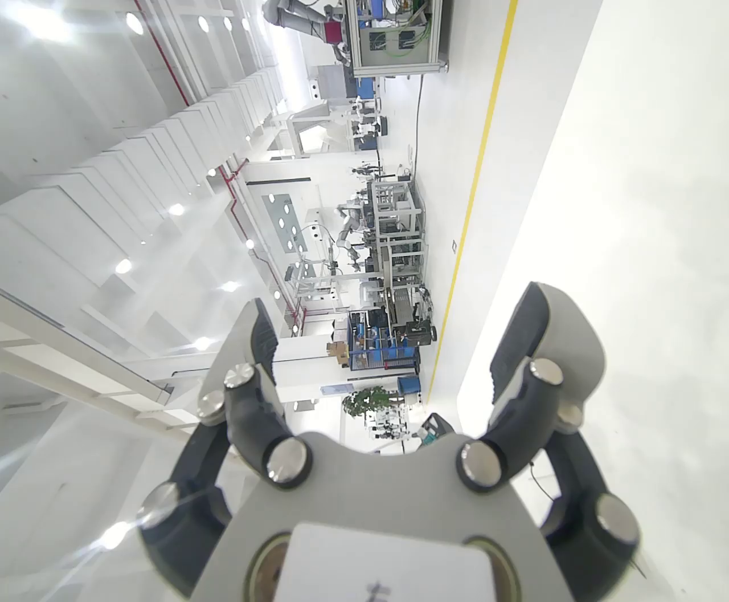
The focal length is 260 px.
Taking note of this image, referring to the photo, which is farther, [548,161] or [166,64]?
[166,64]

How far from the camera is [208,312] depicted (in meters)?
5.695

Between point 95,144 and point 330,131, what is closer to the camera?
point 95,144

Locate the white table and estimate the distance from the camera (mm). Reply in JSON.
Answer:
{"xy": [654, 200], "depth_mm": 209}

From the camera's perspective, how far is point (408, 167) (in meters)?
5.045

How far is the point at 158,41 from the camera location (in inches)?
187.53

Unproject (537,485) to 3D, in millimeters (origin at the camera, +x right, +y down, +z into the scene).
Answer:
(234, 314, 392)

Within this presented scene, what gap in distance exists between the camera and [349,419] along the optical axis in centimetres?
734.4

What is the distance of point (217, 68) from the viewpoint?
18.059 feet

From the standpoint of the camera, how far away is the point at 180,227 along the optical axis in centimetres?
495.6

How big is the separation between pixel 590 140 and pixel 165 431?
6881 mm

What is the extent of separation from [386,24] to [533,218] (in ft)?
10.073

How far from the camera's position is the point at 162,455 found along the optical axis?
182.12 inches

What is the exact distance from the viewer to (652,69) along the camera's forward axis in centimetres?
20.6

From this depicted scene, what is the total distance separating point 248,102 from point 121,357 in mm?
5611

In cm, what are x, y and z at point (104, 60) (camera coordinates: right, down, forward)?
(-445.7, -348.7, 396.0)

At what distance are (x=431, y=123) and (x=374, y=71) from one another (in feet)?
3.402

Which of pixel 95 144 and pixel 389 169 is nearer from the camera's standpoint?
pixel 95 144
